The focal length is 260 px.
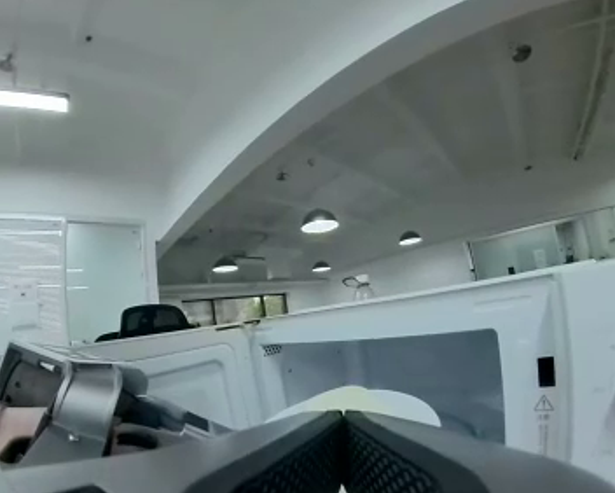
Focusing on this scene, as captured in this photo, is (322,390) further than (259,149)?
No

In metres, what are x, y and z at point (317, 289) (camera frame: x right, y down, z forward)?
(0.184, 0.857, 5.271)

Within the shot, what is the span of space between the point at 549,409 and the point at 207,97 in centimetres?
271.2

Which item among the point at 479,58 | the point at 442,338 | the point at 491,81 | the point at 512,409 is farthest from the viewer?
the point at 491,81

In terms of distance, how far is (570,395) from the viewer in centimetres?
9.3

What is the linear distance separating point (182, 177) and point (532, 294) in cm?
295.1

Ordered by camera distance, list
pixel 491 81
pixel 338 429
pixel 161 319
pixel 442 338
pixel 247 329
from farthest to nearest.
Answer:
1. pixel 491 81
2. pixel 161 319
3. pixel 442 338
4. pixel 247 329
5. pixel 338 429

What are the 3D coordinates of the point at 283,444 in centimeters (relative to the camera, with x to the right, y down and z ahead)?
(-0.9, 6.2, 7.0)

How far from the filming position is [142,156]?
9.462 ft

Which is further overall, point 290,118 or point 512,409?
point 290,118

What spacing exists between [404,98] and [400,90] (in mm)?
143

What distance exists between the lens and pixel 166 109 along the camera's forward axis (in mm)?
2346

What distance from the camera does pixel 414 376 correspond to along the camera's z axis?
0.425m

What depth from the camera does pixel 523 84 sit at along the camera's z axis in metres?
2.320

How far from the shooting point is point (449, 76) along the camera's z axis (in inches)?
94.89

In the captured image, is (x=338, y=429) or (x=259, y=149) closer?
(x=338, y=429)

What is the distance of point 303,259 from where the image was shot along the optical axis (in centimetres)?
536.1

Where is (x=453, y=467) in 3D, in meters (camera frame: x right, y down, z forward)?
(0.037, 0.058, 0.048)

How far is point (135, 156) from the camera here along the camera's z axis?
9.382ft

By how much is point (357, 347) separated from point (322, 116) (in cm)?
145.1

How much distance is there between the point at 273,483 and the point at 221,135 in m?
2.337

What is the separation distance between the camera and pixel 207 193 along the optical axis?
229.8 centimetres

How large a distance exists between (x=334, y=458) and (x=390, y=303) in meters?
0.146
